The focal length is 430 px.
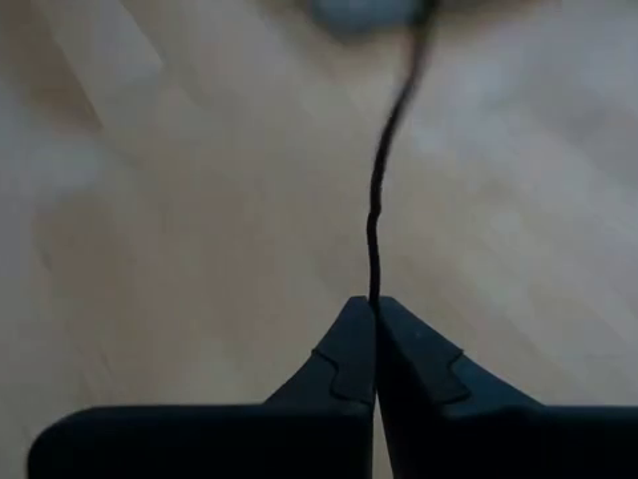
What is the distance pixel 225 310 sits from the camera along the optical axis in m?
0.161

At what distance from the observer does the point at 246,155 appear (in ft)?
0.667

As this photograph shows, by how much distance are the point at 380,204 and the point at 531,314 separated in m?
0.073

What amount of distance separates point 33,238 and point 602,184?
0.246 metres

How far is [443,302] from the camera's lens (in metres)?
0.160

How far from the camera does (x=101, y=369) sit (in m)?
0.151

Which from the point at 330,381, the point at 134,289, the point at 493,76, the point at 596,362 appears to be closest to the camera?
the point at 330,381

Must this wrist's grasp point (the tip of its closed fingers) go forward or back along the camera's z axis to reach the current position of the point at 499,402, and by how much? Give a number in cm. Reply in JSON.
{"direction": "back", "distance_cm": 5.2}

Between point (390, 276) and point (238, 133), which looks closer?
point (390, 276)

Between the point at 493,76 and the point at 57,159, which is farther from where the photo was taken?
the point at 493,76

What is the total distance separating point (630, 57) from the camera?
0.238 metres

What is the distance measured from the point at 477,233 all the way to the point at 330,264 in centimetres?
6.3

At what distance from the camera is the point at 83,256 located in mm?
176

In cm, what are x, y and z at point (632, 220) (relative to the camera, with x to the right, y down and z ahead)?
(13.3, -0.8, 17.9)

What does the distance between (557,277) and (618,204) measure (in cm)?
5.1

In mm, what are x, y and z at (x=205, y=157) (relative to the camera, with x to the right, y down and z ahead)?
(-53, -38, 203)

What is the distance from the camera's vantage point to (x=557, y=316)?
0.157 metres

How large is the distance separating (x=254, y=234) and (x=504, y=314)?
10.2 cm

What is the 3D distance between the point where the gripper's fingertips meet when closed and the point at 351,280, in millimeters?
58

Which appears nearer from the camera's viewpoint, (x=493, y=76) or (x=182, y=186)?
(x=182, y=186)

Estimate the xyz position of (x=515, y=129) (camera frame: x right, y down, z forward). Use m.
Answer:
(0.096, -0.054, 0.209)

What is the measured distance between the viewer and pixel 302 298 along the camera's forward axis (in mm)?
163

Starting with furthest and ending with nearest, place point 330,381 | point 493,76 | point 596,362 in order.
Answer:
1. point 493,76
2. point 596,362
3. point 330,381

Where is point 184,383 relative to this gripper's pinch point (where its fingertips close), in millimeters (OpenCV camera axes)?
(-59, 30, 38)

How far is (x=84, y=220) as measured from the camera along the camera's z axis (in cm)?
18.5

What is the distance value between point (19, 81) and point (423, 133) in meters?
0.217

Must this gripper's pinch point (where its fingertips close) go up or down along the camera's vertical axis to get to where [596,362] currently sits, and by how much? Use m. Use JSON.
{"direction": "down", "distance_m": 0.024}
